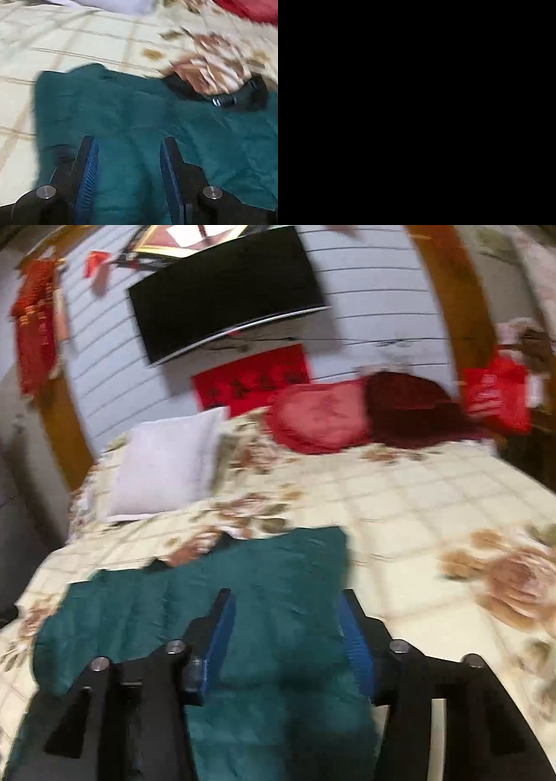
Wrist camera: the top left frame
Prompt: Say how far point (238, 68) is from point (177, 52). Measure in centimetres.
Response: The segment joining point (238, 68) and point (177, 52) has a length of 13 cm.

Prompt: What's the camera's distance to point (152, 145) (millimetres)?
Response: From the viewpoint of this photo, point (152, 145) is 225 mm away.

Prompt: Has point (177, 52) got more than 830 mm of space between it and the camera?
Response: no

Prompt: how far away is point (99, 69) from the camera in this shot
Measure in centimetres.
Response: Point (99, 69) has a depth from the camera of 32 cm.

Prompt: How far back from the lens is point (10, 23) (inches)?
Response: Relative to the camera, point (10, 23) sits at a depth of 19 in.

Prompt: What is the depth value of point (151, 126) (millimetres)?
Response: The z-distance from the camera to point (151, 126) is 241 mm.

